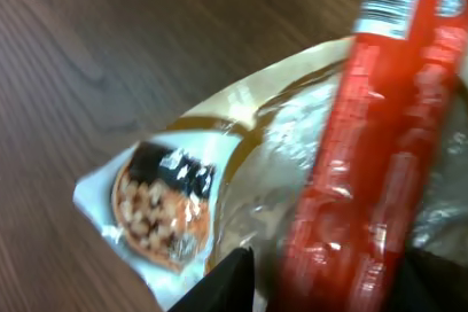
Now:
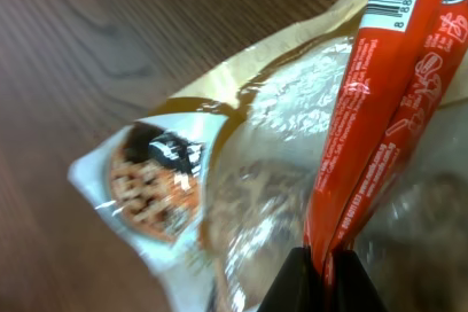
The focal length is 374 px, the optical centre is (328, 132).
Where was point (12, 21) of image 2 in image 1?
[11, 68]
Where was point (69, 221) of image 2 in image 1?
[51, 274]
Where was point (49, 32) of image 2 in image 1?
[45, 81]
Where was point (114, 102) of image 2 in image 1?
[101, 155]
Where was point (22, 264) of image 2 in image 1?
out of view
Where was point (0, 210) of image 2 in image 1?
out of view
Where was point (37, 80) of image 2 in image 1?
[30, 128]
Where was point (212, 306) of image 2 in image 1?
out of view
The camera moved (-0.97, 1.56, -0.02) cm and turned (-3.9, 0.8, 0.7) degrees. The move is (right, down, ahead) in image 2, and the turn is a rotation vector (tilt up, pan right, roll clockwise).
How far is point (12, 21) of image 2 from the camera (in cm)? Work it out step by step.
In image 1: (11, 68)
Lens distortion: too large to triangulate
Depth by eye ≈ 23.6 cm
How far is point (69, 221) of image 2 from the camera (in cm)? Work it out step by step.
In image 1: (51, 274)
Lens distortion: small
Without the rotation = (51, 274) rotated by (3.9, -0.8, -0.7) degrees = (51, 250)
Shift in y = 250 - 221 = 29 px
Pixels from centre = 250 - 132 = 118 px
Depth = (focal length × move down - pixels from centre × move ahead) / shift = (374 × 1.56 - 118 × (-0.02)) / 29 = (583.44 - (-2.36)) / 29 = 585.8 / 29 = 20.2 cm
